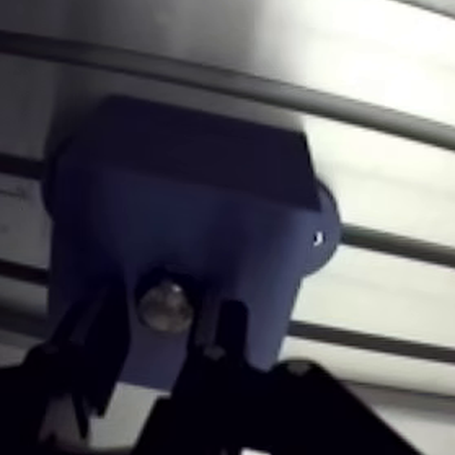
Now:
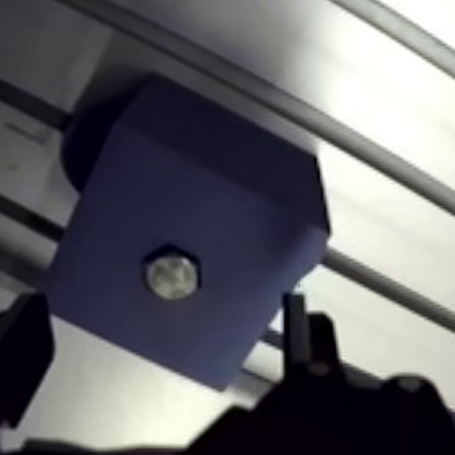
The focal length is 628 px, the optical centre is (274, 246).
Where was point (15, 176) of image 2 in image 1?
[10, 238]
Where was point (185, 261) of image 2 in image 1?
[175, 288]
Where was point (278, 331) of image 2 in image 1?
[320, 325]
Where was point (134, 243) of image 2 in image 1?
[119, 278]
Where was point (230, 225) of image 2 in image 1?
[211, 233]
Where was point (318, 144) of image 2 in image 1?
[304, 119]
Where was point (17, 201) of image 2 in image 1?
[19, 261]
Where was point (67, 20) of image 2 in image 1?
[10, 68]
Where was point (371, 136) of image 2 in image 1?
[354, 95]
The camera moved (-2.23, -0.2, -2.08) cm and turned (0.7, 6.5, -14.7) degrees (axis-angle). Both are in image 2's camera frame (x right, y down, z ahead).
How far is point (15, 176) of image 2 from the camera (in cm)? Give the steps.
Match in image 1: (10, 238)
Lens distortion: too large to triangulate
Estimated depth ≈ 25.7 cm
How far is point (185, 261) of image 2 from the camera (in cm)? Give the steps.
Match in image 1: (175, 288)
Lens distortion: small
With the camera's turn undone = (175, 288) rotated by (-0.7, -6.5, 14.7) degrees = (92, 260)
Disparity in x = 92 - 185 = -93 px
Pixels from centre = 92 - 274 = -182 px
Depth = (focal length · move right - pixels from centre · move ahead) / disparity = (628 · (-2.23) - (-182) · (-2.08)) / (-93) = (-1400.44 - 378.56) / (-93) = -1779 / (-93) = 19.1 cm
